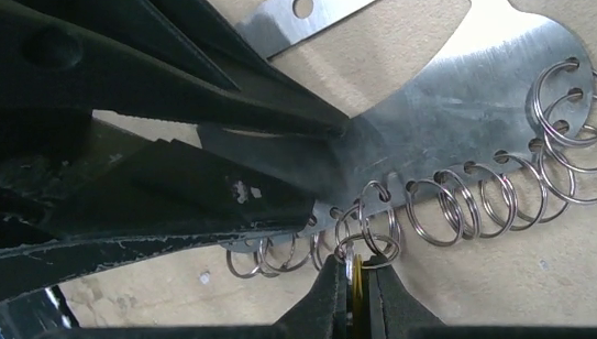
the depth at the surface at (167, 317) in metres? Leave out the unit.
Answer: 0.232
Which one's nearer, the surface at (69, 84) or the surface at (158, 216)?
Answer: surface at (69, 84)
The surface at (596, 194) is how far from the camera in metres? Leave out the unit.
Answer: 0.127
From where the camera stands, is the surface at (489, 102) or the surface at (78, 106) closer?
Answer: surface at (78, 106)
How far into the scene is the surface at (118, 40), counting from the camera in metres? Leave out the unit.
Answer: 0.128
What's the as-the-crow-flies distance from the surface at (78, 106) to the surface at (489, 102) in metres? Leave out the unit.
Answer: 0.108
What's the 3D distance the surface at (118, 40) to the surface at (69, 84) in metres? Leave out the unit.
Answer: 0.035
